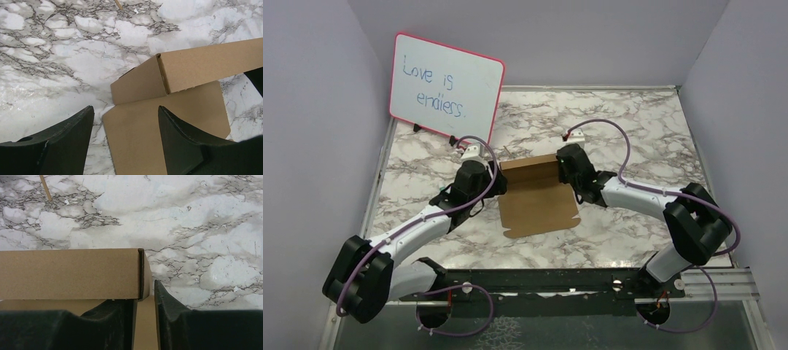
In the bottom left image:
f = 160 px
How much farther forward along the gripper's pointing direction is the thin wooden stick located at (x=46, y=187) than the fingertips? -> 0.165 meters
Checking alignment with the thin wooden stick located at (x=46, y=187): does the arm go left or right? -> left
